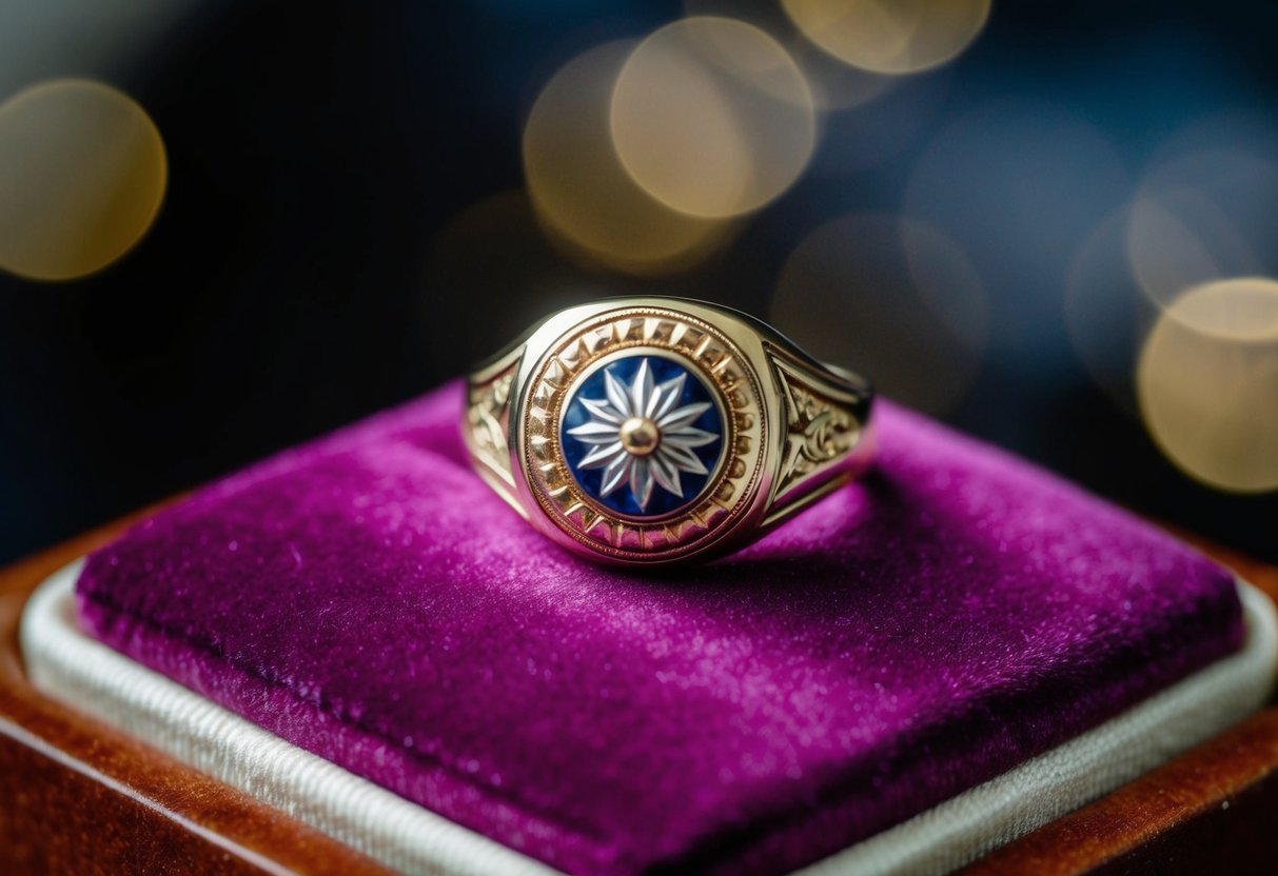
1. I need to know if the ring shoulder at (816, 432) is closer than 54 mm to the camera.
No
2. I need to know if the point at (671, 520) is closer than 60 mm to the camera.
No
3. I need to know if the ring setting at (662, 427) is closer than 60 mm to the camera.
No
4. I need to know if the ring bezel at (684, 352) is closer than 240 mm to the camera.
Yes
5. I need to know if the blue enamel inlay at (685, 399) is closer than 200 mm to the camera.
Yes
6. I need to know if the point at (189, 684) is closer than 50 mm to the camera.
No
